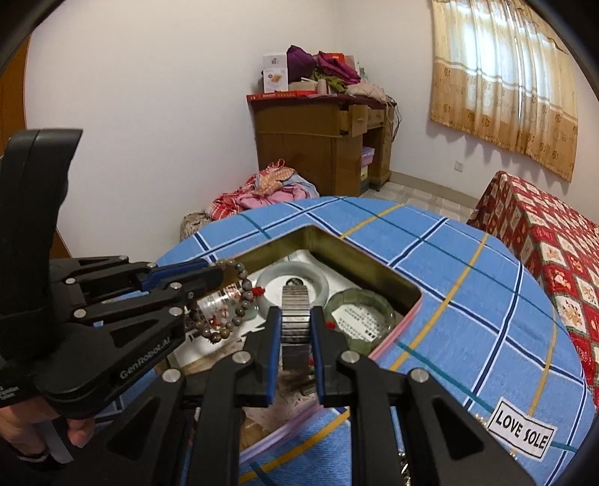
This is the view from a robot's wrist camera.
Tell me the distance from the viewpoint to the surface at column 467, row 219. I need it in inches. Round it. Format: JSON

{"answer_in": 59}

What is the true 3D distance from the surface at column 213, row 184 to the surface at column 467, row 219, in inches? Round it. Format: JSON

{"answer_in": 76}

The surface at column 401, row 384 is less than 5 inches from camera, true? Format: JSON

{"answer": true}

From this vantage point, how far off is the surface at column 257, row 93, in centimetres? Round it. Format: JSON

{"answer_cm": 116}

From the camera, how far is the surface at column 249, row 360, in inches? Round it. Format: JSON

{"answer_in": 3}

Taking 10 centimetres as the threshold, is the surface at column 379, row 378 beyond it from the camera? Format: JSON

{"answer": false}

